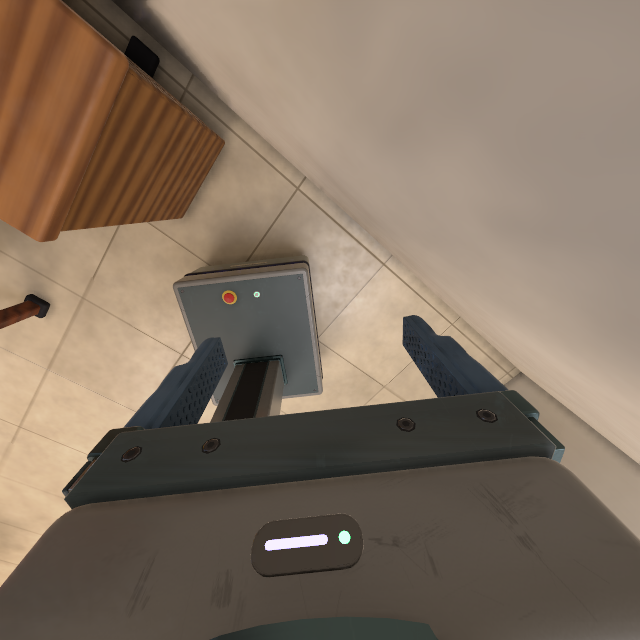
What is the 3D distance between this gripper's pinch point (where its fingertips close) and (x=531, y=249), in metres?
0.149

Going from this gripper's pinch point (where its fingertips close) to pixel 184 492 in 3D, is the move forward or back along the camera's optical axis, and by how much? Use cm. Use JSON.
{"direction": "back", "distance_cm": 10.4}

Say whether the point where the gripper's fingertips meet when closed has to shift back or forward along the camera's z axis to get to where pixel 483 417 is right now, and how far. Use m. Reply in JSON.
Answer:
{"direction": "back", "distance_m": 0.097}

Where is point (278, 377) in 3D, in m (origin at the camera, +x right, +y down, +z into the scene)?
(-0.140, 0.194, 0.886)

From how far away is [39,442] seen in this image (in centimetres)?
141.4

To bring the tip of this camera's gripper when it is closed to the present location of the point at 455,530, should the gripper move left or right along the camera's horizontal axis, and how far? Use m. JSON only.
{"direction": "right", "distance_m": 0.027}

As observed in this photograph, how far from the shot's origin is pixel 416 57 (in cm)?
10.2

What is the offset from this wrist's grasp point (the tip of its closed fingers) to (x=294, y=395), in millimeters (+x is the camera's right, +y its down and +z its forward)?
(-96, 284, 868)

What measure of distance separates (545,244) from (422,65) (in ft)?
0.373

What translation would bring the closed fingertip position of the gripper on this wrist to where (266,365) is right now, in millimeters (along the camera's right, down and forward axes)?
(-183, 146, 754)

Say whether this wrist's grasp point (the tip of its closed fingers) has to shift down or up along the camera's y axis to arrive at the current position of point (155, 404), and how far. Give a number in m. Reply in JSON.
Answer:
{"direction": "down", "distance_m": 0.021}

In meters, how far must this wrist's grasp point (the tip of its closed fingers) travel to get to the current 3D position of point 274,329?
0.765

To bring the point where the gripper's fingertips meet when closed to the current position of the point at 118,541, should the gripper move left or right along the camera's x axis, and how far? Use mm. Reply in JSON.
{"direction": "left", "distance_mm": 33}

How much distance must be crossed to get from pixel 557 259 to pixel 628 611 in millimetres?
169

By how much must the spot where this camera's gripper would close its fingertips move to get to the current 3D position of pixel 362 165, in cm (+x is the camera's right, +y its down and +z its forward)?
(5.1, -18.2, 12.4)

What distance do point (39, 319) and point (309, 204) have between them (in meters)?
1.260

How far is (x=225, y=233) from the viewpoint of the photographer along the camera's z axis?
3.362 feet

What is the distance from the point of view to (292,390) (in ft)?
3.348

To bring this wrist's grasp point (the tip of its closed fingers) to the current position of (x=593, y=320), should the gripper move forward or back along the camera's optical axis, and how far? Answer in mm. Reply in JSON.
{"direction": "forward", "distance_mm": 23}

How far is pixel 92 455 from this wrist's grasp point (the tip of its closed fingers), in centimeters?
10.9
